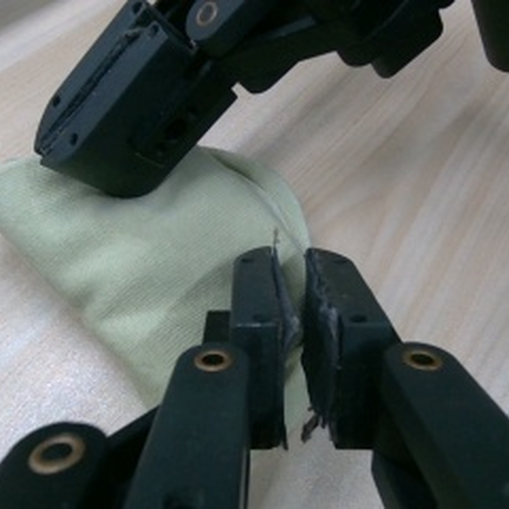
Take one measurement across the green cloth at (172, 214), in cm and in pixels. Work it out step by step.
Real size ≈ 5.4 cm
Edge pixels: (70, 300), (242, 157)
Size in pixels = √((242 − 70)² + (300 − 157)²) = 224 px
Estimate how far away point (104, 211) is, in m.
0.09
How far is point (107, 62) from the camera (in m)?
0.09
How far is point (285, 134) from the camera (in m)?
0.16
